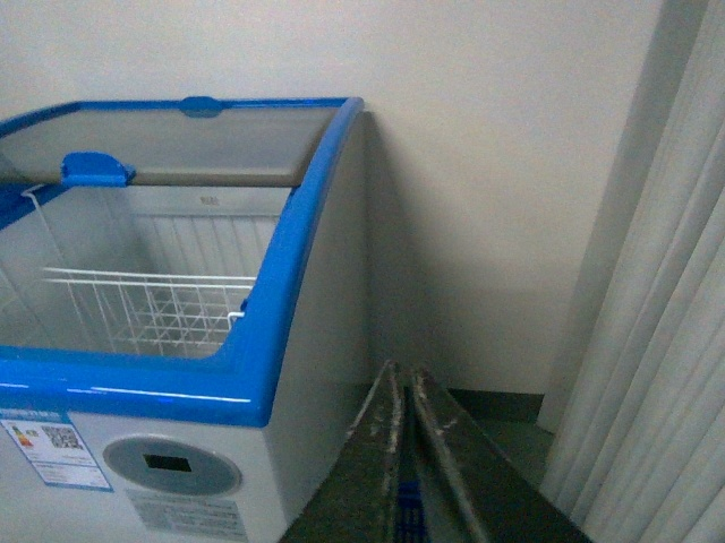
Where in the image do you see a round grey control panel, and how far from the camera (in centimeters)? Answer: column 171, row 464, 34.0 centimetres
